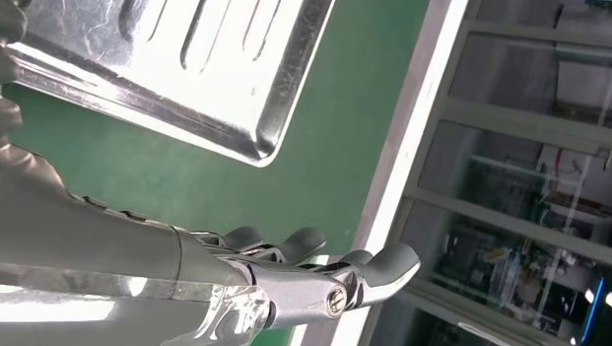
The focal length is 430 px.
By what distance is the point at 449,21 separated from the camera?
2.340 meters

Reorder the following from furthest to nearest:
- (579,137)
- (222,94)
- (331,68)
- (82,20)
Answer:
(579,137), (331,68), (222,94), (82,20)

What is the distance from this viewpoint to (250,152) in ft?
0.995

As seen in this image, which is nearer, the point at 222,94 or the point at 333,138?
the point at 222,94

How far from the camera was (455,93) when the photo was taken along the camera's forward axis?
2507mm

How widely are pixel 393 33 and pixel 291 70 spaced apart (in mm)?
346

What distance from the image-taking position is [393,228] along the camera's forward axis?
2.555 metres

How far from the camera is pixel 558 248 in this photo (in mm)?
2182

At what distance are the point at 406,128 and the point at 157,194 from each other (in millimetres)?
2113

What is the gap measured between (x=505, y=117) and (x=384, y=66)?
6.591ft

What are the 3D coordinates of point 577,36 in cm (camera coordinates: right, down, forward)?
(142.6, -71.7, 219.2)

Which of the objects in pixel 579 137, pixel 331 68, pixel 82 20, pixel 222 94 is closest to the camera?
pixel 82 20

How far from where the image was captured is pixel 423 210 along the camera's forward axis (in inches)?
100.76

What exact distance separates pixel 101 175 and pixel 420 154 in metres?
2.366

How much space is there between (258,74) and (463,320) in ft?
7.686

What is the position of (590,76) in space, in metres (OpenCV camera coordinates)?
(1.535, -0.522, 2.254)

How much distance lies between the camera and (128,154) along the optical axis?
0.329 meters

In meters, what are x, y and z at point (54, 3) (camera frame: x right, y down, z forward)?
(-0.116, -0.078, 0.190)

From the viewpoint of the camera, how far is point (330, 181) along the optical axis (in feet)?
1.940

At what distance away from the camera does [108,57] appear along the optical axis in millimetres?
216

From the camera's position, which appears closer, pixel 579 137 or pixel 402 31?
pixel 402 31

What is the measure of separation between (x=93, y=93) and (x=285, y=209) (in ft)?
1.116

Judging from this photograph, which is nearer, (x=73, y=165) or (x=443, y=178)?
(x=73, y=165)
